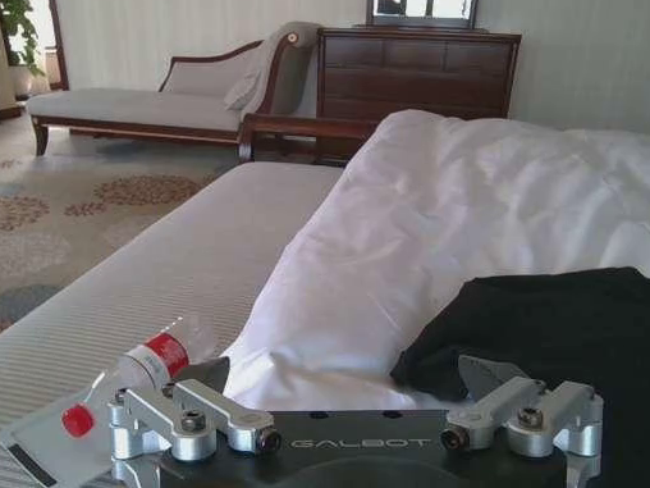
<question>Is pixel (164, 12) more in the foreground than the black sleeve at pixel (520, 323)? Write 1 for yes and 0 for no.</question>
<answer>0</answer>
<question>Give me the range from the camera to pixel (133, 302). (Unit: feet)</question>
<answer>Roughly 2.8 ft.</answer>
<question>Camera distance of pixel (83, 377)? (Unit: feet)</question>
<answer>I'd estimate 2.2 ft.</answer>
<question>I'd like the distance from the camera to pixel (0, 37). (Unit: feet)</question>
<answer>14.3 ft.</answer>
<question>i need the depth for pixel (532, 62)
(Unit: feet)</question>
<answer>Roughly 10.8 ft.</answer>
